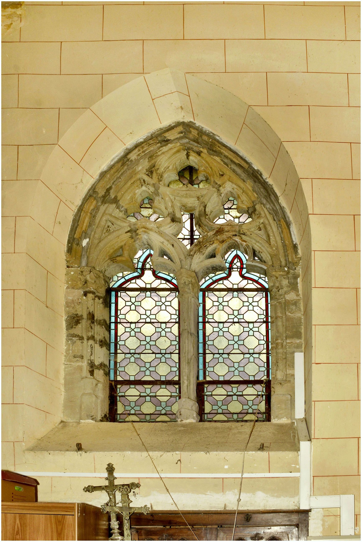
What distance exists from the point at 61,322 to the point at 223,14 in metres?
2.42

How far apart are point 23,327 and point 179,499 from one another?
147 cm

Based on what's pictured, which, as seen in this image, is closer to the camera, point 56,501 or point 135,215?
point 56,501

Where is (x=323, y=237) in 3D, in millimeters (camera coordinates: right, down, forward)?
(914, -217, 5660)

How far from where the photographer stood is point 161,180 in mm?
6570

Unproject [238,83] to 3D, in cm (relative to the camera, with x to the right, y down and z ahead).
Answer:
(39, -128, 599)

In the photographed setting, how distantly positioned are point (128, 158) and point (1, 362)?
182cm

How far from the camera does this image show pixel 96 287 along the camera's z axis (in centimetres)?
625

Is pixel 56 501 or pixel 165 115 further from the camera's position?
pixel 165 115

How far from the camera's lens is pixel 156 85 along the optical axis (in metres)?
6.15

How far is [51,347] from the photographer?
234 inches

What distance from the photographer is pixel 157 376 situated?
6.28 m

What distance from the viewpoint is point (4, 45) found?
621cm

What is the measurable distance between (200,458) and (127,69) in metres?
2.67

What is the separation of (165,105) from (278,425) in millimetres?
2394

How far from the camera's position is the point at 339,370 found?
5.46 metres

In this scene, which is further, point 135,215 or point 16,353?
point 135,215

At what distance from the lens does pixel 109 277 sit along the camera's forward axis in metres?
6.48

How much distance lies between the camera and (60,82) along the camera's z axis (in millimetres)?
6102

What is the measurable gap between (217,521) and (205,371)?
47.3 inches

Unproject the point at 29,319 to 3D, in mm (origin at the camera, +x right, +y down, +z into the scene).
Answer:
(-989, 317, 5750)
